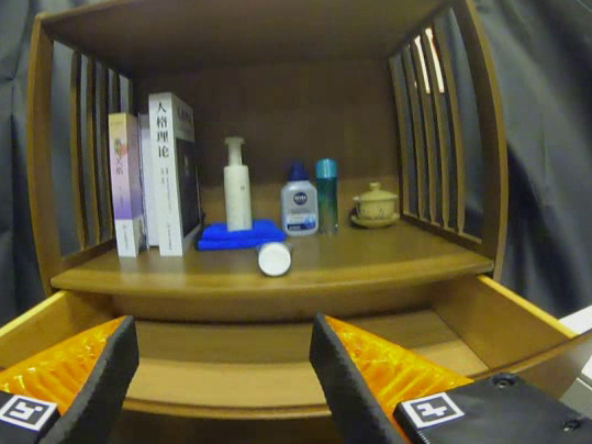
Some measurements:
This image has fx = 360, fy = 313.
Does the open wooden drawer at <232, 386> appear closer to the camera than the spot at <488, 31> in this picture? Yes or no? yes
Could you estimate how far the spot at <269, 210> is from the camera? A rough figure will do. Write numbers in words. six hundred ninety-eight millimetres
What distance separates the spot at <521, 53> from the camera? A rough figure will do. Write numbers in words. nine hundred sixty-nine millimetres
